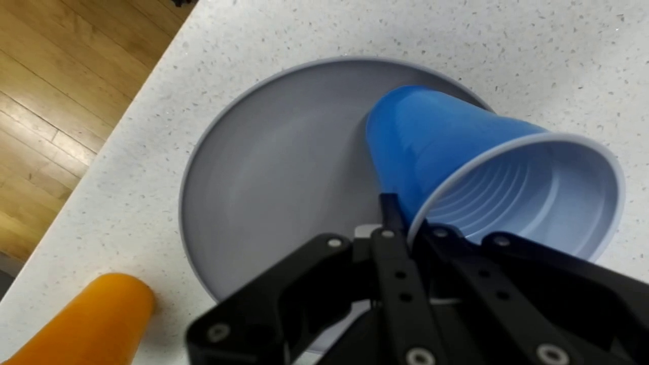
* **range to the blue cup seen at <420, 131>:** 0.17 metres
* **the spot at pixel <635, 78> range from camera:** 0.25 metres
* **the spot at pixel <48, 209> camera range:** 1.27 metres
* **depth reading for the spot at pixel <501, 320>:** 0.08 metres
* **the spot at pixel <457, 262> observed depth:** 0.10 metres
